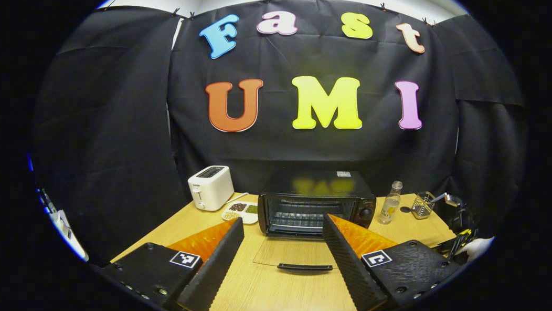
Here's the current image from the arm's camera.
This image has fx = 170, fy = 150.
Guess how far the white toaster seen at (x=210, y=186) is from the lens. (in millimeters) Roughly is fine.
598mm
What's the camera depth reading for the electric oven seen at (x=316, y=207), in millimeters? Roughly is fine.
579mm
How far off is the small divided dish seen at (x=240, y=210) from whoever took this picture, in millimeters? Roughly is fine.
617mm
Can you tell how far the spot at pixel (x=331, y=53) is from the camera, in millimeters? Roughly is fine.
640mm
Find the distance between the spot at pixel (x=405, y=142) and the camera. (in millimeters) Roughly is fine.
657mm
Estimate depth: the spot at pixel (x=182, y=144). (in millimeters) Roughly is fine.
840mm
